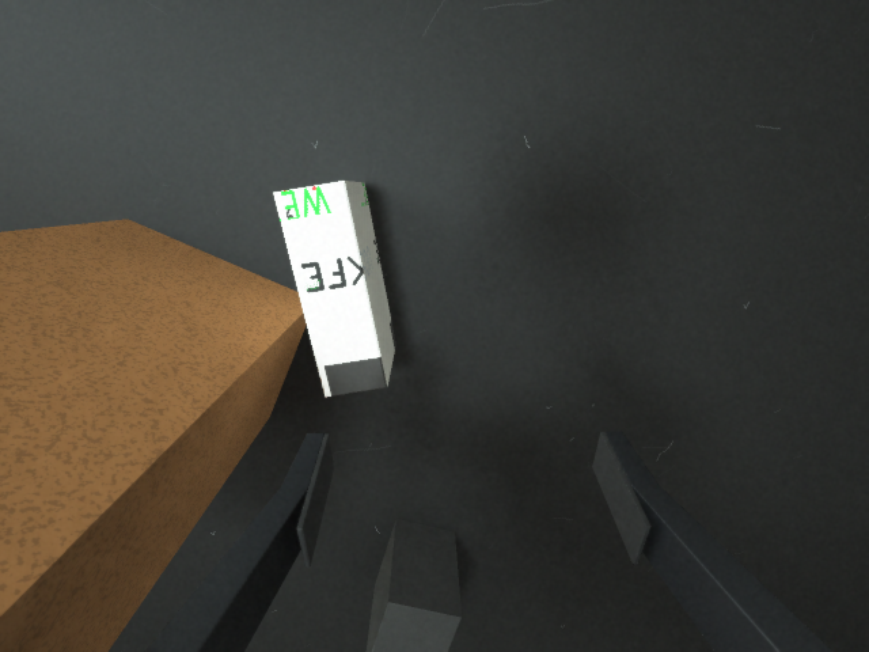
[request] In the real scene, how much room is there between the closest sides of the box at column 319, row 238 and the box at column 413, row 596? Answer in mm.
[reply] about 126 millimeters
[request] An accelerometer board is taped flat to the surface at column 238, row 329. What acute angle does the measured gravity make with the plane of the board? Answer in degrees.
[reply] about 0°
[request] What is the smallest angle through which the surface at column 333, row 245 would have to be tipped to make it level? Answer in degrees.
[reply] about 0°
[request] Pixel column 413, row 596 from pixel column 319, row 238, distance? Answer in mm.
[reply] about 207 millimeters
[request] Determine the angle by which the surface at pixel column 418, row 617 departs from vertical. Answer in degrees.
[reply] about 88°
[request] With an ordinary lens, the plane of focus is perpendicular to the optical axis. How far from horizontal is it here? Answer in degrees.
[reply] about 17°
